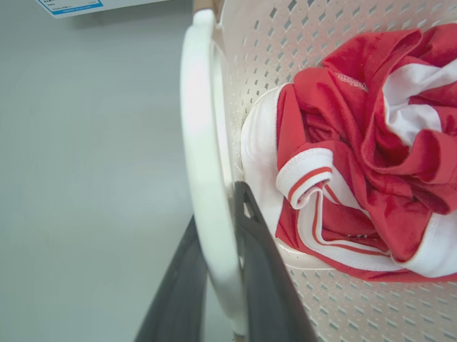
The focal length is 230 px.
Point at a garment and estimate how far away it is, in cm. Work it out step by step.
Location: (386, 143)
Edges: (385, 32), (385, 280)
Size in pixels = 280 - 32 = 248 px
Real size ≈ 18.0 cm
Depth = focal length · real size / size in pixels = 230 · 18.0 / 248 = 16.7 cm
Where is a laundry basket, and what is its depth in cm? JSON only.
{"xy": [254, 41], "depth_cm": 14.8}
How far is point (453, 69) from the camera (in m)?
0.14
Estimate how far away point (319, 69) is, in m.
0.16
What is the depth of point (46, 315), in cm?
22.5
